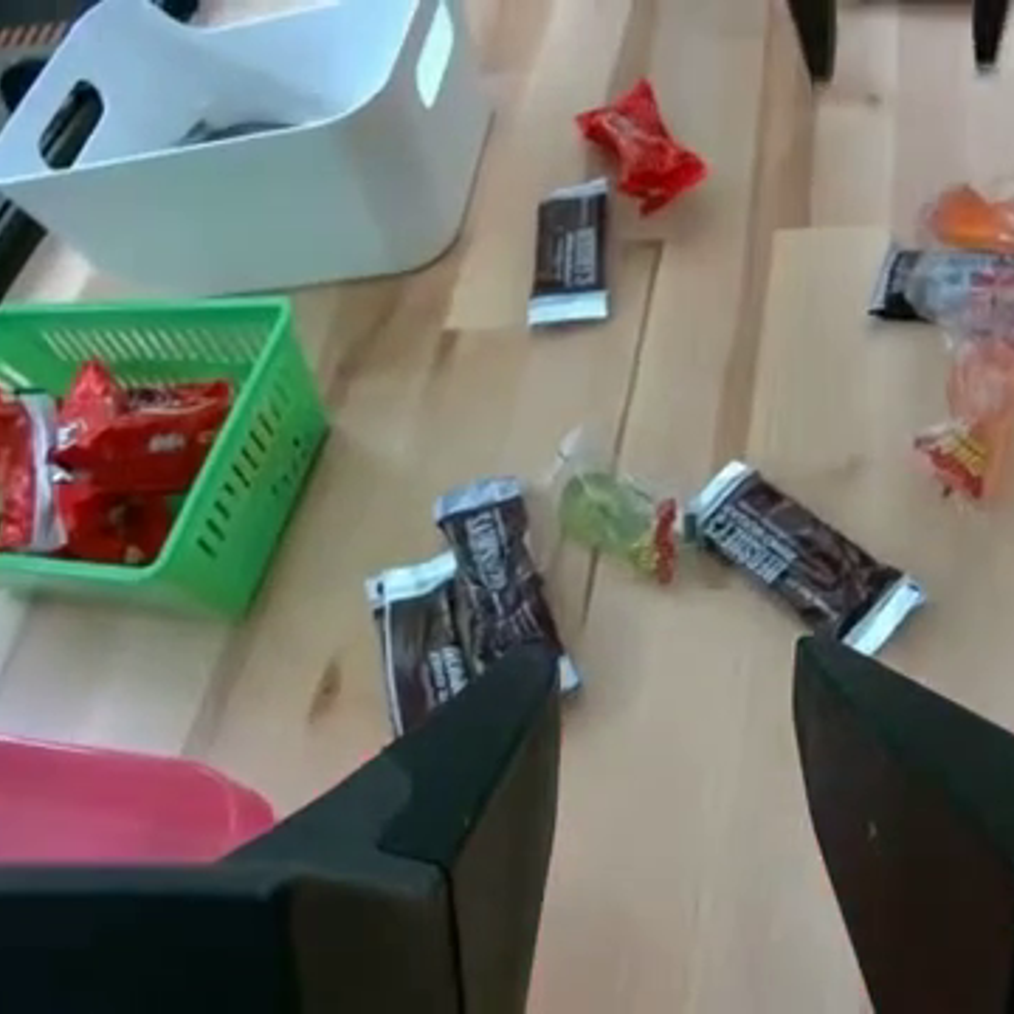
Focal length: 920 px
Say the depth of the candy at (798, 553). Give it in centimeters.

~27.1 centimeters

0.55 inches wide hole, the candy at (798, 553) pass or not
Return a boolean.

False

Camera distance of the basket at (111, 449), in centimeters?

~30.4 centimeters

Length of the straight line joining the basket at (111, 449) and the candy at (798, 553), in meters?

~0.228 meters

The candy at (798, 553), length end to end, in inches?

~2.9 inches

